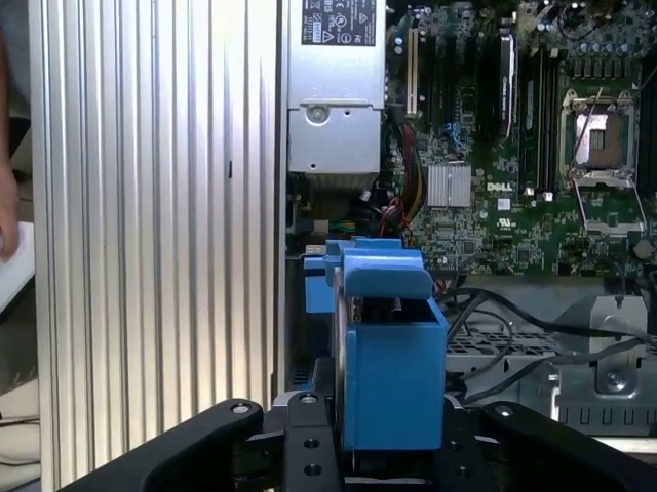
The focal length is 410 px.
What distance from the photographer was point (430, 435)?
3.60 inches

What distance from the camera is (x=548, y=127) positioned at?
0.404 meters

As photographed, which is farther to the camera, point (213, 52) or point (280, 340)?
point (213, 52)

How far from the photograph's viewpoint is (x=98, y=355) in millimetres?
445

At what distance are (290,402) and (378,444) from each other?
0.030 metres

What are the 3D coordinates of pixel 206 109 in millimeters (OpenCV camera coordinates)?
(-131, -155, 440)

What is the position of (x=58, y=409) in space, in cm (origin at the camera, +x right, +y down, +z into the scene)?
(-30.1, 17.7, 44.9)

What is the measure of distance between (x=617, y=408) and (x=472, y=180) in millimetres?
242

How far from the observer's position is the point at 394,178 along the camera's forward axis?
414mm

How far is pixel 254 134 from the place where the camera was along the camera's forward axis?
0.444 metres

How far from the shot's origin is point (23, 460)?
0.472 m

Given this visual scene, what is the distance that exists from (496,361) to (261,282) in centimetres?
24.7

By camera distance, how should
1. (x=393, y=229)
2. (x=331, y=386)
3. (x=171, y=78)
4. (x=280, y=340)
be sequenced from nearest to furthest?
(x=331, y=386) → (x=280, y=340) → (x=393, y=229) → (x=171, y=78)

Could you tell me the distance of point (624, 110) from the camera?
0.411 meters

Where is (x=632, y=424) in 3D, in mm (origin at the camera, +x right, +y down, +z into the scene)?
(262, 149, 345)

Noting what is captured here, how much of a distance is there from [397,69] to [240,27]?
0.585 ft

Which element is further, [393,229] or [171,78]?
[171,78]

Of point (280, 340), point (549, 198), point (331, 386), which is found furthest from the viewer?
point (549, 198)

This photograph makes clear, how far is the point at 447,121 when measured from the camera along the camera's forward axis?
41.2cm

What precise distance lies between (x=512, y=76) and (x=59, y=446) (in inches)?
23.59

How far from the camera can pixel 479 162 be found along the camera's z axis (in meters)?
0.417

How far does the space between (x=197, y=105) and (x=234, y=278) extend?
19.3 cm

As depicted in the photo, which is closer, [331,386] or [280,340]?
[331,386]
